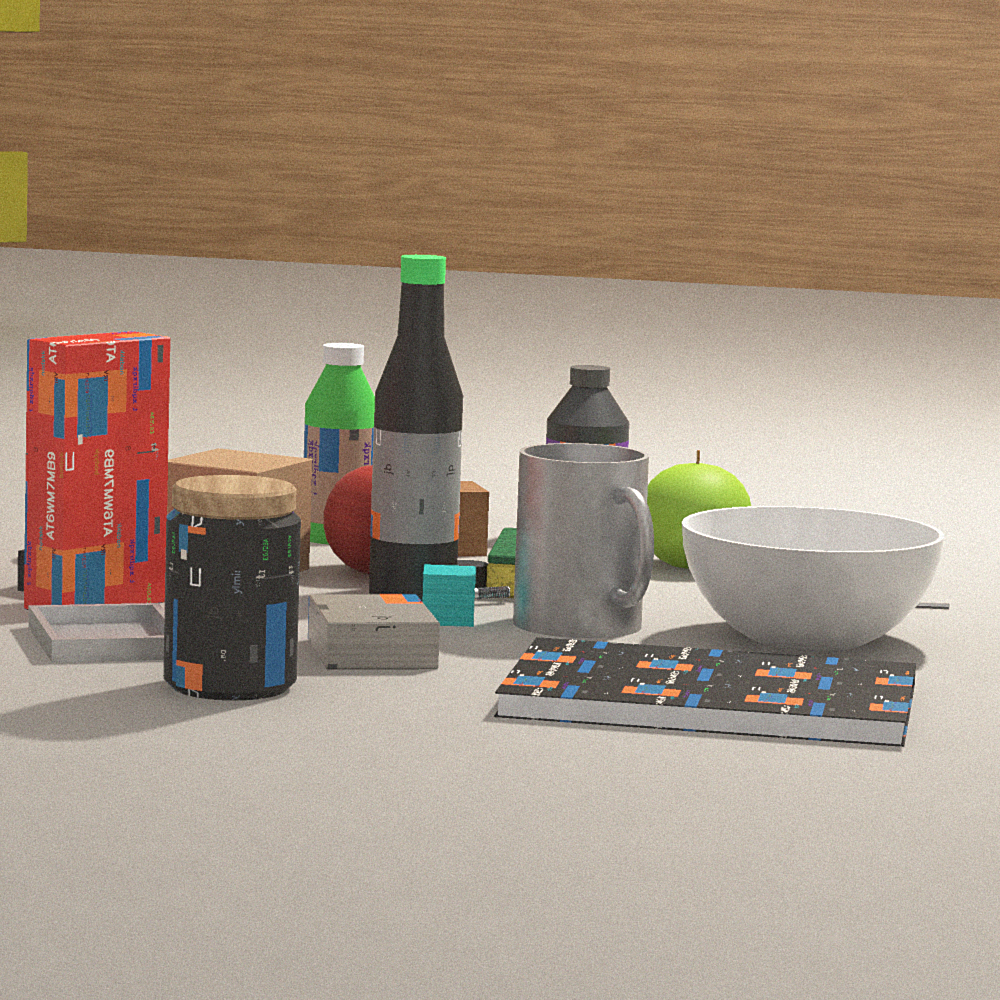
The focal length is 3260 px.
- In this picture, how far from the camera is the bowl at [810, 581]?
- 2.04 m.
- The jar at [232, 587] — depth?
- 1.87 m.
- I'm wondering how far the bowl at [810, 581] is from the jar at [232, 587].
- 0.38 m.
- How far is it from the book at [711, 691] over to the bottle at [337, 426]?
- 0.57 m.
